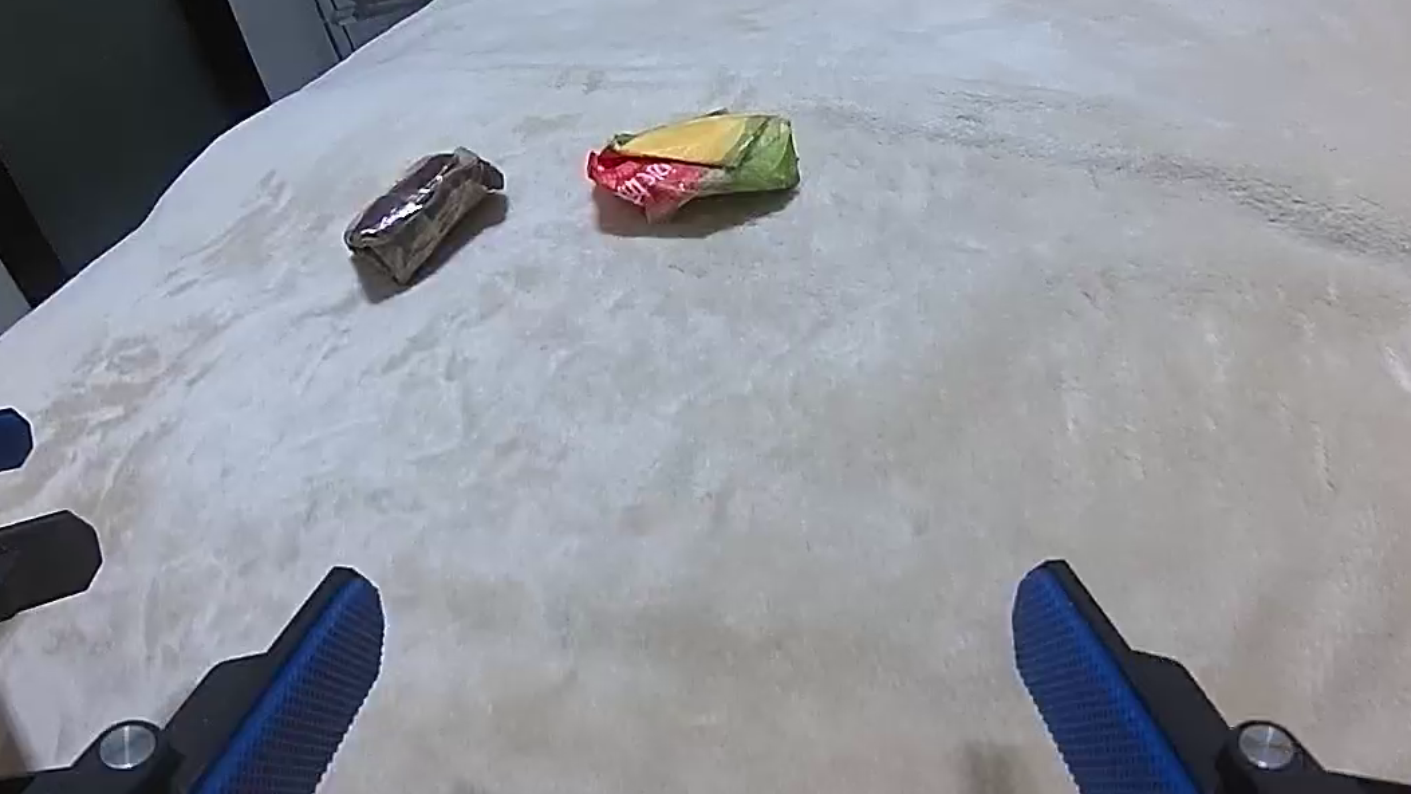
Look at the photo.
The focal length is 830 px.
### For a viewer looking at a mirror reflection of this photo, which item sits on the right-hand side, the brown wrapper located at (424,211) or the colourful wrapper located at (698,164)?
The brown wrapper.

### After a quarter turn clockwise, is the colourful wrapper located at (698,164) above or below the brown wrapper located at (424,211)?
Below.

